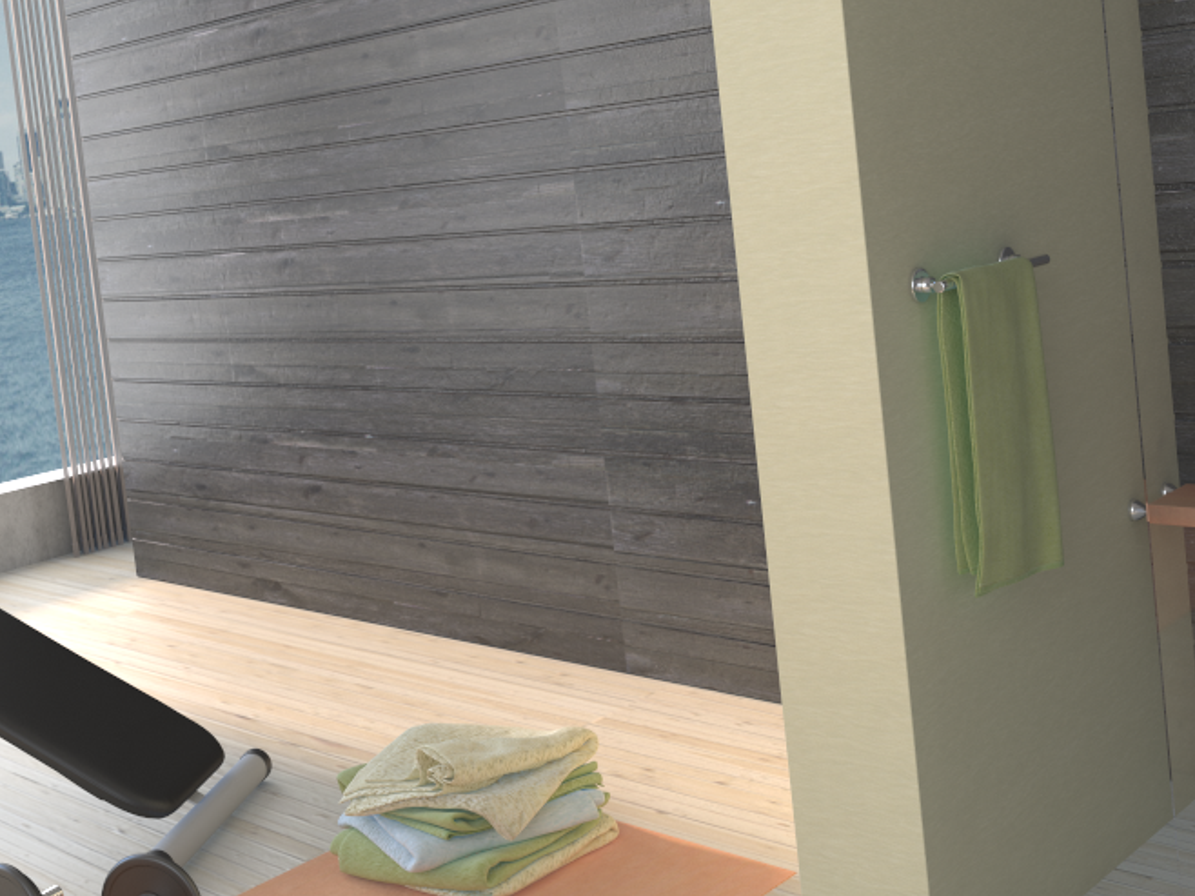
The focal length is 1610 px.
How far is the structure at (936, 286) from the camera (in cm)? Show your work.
Opposite edges: (913, 295), (1047, 254)
Actual size ≈ 19.1 cm
Size in the image = √((1047 − 913)² + (295 − 254)²) = 140 px
Depth = focal length × actual size ÷ size in the image = 1610 × 19.1 ÷ 140 = 219.7 cm
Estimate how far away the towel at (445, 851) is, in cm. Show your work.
Opposite edges: (342, 826), (606, 799)
Actual size ≈ 46.0 cm
Size in the image = √((606 − 342)² + (826 − 799)²) = 265 px
Depth = focal length × actual size ÷ size in the image = 1610 × 46.0 ÷ 265 = 279.5 cm
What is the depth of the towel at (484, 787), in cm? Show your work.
Opposite edges: (341, 803), (596, 738)
Actual size ≈ 45.4 cm
Size in the image = √((596 − 341)² + (803 − 738)²) = 263 px
Depth = focal length × actual size ÷ size in the image = 1610 × 45.4 ÷ 263 = 277.9 cm
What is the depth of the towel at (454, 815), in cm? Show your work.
Opposite edges: (340, 790), (602, 787)
Actual size ≈ 45.8 cm
Size in the image = √((602 − 340)² + (790 − 787)²) = 262 px
Depth = focal length × actual size ÷ size in the image = 1610 × 45.8 ÷ 262 = 281.4 cm
